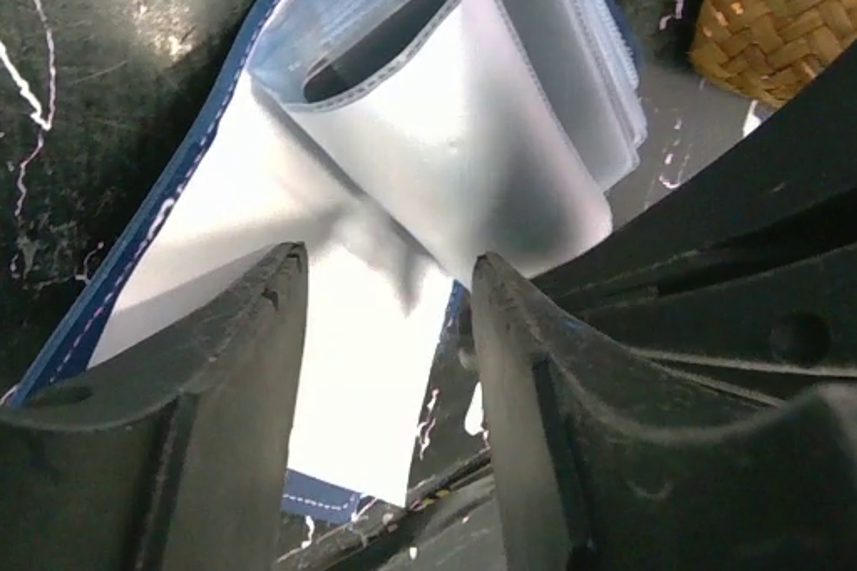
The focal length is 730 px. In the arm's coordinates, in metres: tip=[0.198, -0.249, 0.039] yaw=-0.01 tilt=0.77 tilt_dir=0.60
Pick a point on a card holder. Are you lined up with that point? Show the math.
Card holder: at (427, 113)
Spot straight below the gripper: (340, 233)
Error right in the picture ~ 0.007 m
Error up in the picture ~ 0.034 m
Picture right, in the arm's axes = (cos(yaw), sin(yaw)) = (cos(-0.01), sin(-0.01)) = (1.000, -0.010)
Picture up, in the arm's axes = (-sin(yaw), cos(yaw)) = (0.010, 1.000)
Move = error right * picture right + error up * picture up = 0.007 * (1.000, -0.010) + 0.034 * (0.010, 1.000) = (0.007, 0.034) m
Target = tip + move = (0.198, -0.249) + (0.007, 0.034) = (0.205, -0.215) m
Length of the move = sqrt(0.007**2 + 0.034**2) = 0.035 m
Lined up (within 0.02 m)? 0.035 >= 0.02, so no
